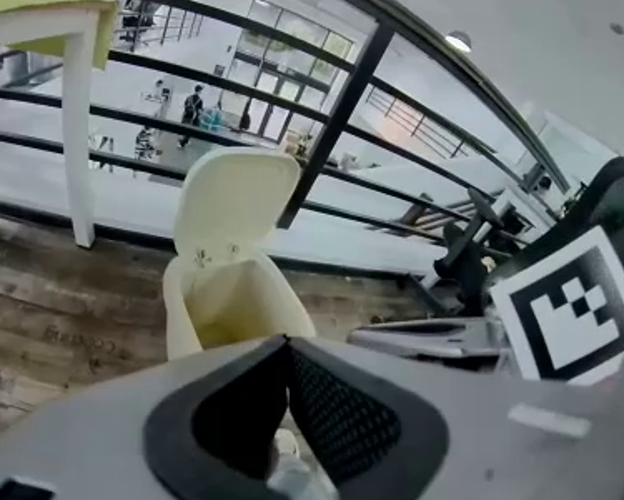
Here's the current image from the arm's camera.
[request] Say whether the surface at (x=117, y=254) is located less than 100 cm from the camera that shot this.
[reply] Yes.
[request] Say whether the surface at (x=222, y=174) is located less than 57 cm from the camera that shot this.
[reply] Yes.
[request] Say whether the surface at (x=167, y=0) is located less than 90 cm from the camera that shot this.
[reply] Yes.
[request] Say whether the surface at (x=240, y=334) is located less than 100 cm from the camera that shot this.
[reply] Yes.
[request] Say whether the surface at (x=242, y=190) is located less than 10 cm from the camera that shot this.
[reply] No.
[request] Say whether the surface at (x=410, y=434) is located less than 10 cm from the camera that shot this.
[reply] Yes.
